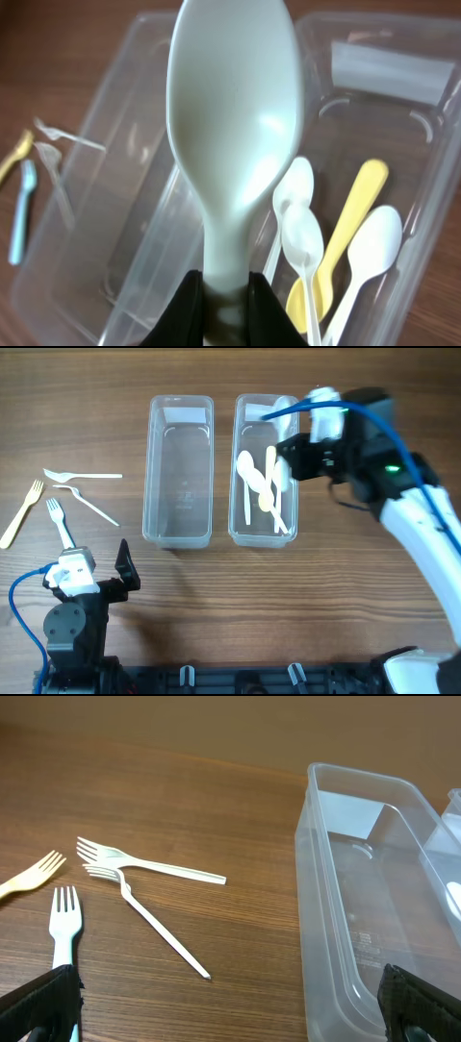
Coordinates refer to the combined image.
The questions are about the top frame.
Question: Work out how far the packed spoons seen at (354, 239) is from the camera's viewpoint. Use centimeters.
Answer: Its depth is about 26.9 cm.

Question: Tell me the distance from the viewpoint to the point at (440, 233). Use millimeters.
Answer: Somewhere near 248 mm.

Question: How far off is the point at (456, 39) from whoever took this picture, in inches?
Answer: The point at (456, 39) sits about 7.6 in away.

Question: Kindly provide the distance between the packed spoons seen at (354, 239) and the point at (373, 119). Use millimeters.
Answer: Approximately 114 mm.

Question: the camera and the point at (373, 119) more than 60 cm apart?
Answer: no

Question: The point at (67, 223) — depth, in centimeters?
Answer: Its depth is about 39.1 cm.

